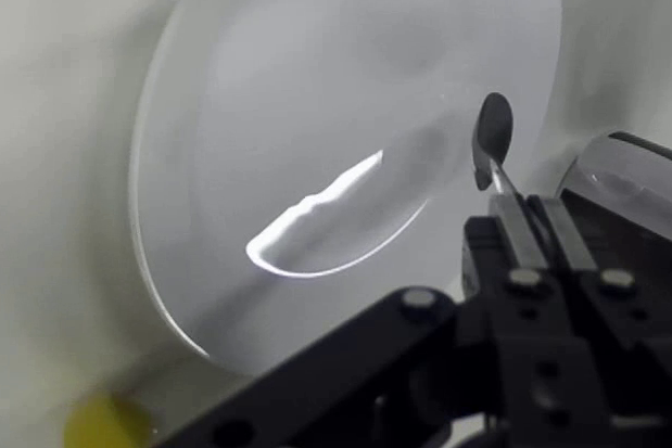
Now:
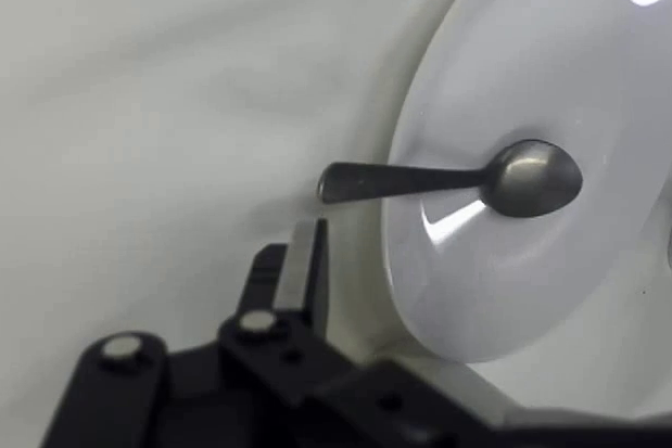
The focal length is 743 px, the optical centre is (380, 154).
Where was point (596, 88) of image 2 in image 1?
[439, 60]
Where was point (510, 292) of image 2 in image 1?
[339, 292]
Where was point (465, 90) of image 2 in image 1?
[255, 57]
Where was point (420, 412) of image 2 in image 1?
on the gripper
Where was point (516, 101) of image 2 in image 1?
[330, 72]
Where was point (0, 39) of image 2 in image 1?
out of view
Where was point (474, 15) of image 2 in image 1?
out of view
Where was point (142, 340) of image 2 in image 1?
on the gripper
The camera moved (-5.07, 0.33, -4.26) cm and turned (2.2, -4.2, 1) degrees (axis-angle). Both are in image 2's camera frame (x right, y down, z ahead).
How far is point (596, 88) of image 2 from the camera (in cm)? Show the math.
In image 1: (439, 60)
Lens distortion: small
Corrected for the turn = (439, 60) rotated by (-2.2, 4.2, -1) degrees = (492, 87)
Shift in x = 492 - 596 = -104 px
Pixels from centre = 492 - 380 = 112 px
Depth = (focal length * move right - pixels from centre * move ahead) / shift = (743 * (-5.07) - 112 * (-4.26)) / (-104) = (-3767.01 - (-477.12)) / (-104) = -3289.89 / (-104) = 31.6 cm
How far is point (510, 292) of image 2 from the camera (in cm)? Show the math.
In image 1: (339, 292)
Lens distortion: small
Corrected for the turn = (339, 292) rotated by (-2.2, 4.2, -1) degrees = (396, 322)
Shift in x = 396 - 510 = -114 px
Pixels from centre = 396 - 380 = 16 px
Depth = (focal length * move right - pixels from centre * move ahead) / shift = (743 * (-5.07) - 16 * (-4.26)) / (-114) = (-3767.01 - (-68.16)) / (-114) = -3698.85 / (-114) = 32.4 cm
